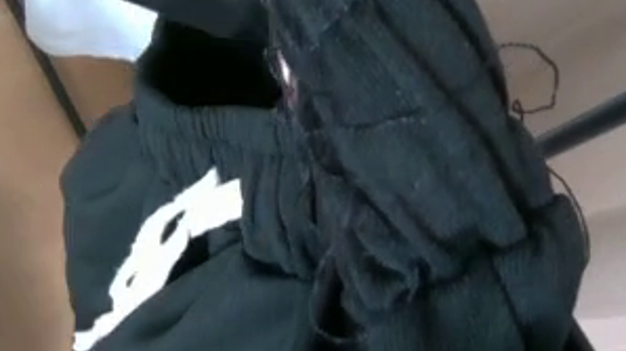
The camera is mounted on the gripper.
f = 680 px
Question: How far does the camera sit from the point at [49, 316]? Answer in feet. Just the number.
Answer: 3.9

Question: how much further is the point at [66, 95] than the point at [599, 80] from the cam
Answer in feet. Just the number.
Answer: 2.0

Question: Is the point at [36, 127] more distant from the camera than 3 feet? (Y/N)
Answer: Y

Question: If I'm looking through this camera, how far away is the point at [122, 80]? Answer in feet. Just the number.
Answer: 4.5

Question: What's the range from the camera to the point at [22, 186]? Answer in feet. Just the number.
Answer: 4.1

